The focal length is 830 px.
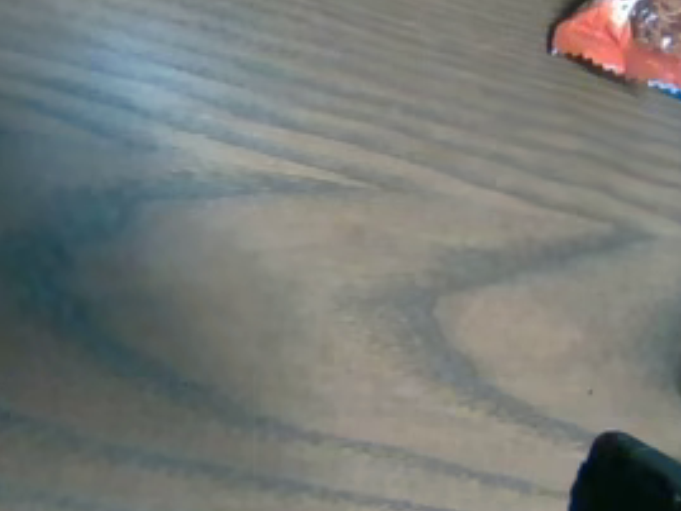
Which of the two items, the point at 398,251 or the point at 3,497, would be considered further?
the point at 398,251

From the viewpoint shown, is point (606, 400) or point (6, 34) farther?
point (606, 400)

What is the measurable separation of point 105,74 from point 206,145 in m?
0.035

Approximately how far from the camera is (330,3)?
264mm

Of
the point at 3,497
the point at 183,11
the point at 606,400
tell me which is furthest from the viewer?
the point at 606,400

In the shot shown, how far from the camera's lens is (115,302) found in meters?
0.204

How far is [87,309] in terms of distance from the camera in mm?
200

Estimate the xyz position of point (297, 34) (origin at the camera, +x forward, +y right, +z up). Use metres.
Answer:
(0.254, -0.014, 0.069)

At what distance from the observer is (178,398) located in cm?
20.7

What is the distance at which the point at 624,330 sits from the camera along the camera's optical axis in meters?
0.290

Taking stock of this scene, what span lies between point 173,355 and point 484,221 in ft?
0.373

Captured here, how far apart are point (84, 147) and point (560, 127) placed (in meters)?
0.170

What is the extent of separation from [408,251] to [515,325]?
0.041 m

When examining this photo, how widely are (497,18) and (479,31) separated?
0.011m

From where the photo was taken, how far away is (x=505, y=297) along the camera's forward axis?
26.9 cm

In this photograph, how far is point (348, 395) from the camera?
23.2 cm

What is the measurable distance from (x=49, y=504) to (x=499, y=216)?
0.537 ft

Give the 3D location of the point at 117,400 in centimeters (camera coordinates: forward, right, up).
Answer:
(19.9, -5.5, -3.6)

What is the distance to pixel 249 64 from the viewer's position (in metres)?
0.242

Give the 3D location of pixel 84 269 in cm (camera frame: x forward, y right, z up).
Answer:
(20.2, -6.5, -0.4)

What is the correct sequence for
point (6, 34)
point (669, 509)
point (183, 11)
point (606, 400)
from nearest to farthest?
point (669, 509) → point (6, 34) → point (183, 11) → point (606, 400)

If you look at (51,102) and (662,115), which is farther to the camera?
(662,115)

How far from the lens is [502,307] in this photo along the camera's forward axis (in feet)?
0.876
